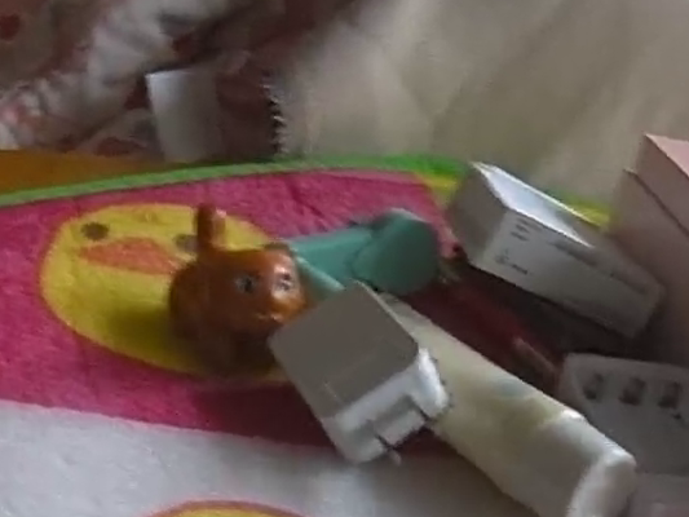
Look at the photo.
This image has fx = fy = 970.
If we cropped this photo down to only its right half, would the white tube still be in it? yes
If I flick the brown toy animal sideways toward whichever left-or-right border of the image is closest, does it go right or left? left
A vertical line starts at the photo's centre and slides sideways. To reach a side edge without ever crossing the white tube, which way should it slide, right or left? left
If every pixel's y were replaced by height minus y, which side would the brown toy animal land on, left or right? left
